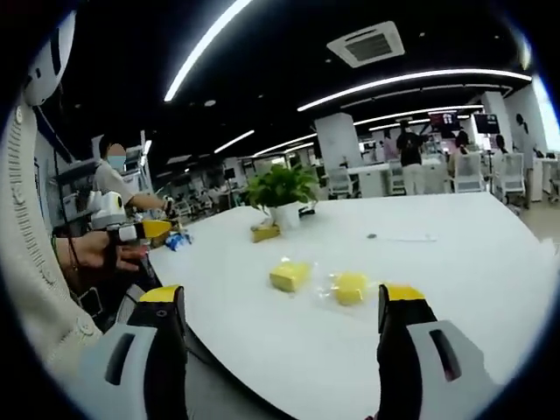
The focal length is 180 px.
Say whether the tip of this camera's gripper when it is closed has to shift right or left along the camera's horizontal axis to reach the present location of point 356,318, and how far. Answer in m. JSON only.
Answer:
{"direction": "right", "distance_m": 0.136}

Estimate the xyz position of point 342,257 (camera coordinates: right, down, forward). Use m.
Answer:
(0.191, 0.159, 0.543)

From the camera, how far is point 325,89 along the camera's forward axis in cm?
354.3

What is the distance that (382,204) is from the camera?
0.95 metres

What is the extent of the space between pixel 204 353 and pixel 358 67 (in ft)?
13.22

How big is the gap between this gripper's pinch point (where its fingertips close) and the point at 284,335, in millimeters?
258

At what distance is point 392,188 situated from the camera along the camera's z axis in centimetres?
285.3

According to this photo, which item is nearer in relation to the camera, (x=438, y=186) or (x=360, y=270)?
(x=360, y=270)

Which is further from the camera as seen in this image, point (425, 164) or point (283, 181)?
point (425, 164)

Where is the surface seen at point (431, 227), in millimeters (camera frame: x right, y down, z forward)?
(561, 75, 519)

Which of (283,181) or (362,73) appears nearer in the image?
(283,181)

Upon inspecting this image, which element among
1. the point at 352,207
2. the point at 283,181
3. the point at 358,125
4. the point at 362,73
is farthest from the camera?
the point at 358,125

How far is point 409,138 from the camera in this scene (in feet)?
7.12

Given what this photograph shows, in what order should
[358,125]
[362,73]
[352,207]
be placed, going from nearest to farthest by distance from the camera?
[352,207] < [362,73] < [358,125]

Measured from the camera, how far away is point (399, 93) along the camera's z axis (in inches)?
148.40

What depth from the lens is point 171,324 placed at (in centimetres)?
6.3

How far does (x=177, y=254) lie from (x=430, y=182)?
3.37 m

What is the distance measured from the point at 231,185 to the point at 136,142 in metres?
3.35

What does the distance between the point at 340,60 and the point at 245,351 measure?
3512mm

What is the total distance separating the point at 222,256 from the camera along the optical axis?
76.5cm

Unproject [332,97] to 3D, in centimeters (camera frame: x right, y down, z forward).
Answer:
(123.5, -263.0, 376.5)

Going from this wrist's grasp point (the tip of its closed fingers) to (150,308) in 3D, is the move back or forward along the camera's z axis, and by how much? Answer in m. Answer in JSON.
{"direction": "back", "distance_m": 0.059}

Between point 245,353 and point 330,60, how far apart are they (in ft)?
11.19

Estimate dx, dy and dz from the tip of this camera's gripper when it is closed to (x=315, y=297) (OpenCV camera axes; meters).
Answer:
(0.068, 0.159, 0.264)

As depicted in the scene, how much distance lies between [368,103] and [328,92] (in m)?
2.13

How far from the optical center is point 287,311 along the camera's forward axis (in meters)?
0.37

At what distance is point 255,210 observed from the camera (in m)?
1.67
